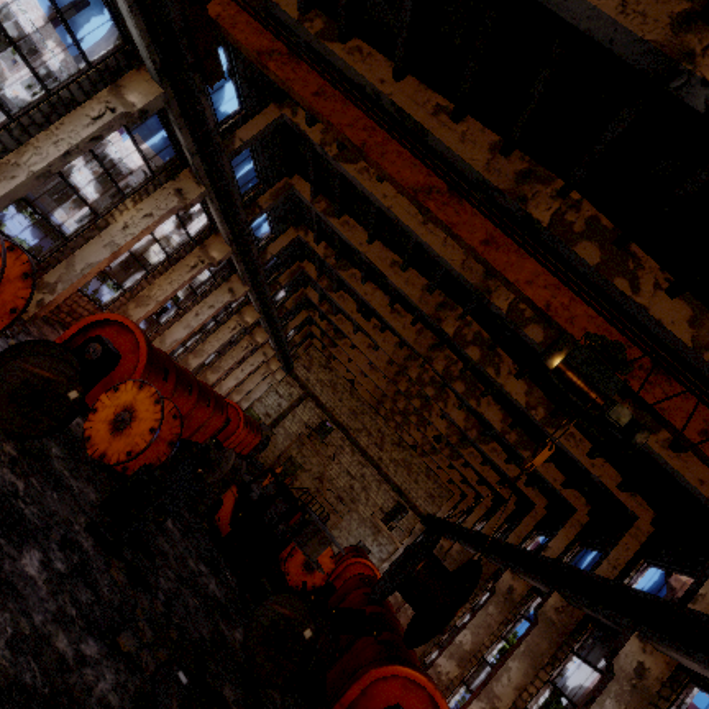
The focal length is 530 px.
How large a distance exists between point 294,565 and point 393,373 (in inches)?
604

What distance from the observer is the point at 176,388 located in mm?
17141

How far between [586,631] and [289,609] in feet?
34.7

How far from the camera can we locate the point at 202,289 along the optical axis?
23562mm

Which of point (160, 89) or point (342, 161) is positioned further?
point (342, 161)

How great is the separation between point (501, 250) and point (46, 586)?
28.2 ft

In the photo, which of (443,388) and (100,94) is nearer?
(100,94)

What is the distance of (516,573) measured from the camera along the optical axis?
22.2m

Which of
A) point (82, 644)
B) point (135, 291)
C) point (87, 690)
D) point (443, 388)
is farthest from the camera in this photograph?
point (443, 388)

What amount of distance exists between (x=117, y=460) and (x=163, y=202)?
811cm

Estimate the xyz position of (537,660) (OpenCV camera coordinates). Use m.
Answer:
(5.43, 9.07, 17.58)

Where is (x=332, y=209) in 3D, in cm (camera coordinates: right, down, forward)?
(-90, -587, 2057)

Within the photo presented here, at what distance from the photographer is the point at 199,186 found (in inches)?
611

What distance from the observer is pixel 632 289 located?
10640 mm

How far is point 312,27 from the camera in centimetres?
1180

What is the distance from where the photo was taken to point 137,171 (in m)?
41.9

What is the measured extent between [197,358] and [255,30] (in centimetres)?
2009

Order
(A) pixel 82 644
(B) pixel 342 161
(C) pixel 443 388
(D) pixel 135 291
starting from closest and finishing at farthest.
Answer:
(A) pixel 82 644, (B) pixel 342 161, (D) pixel 135 291, (C) pixel 443 388

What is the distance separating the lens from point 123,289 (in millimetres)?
18499

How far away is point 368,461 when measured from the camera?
45263 mm

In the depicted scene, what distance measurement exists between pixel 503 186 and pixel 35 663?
1082 cm

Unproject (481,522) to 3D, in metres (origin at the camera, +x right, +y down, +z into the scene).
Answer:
(7.83, 10.30, 35.17)

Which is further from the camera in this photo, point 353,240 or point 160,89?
point 353,240
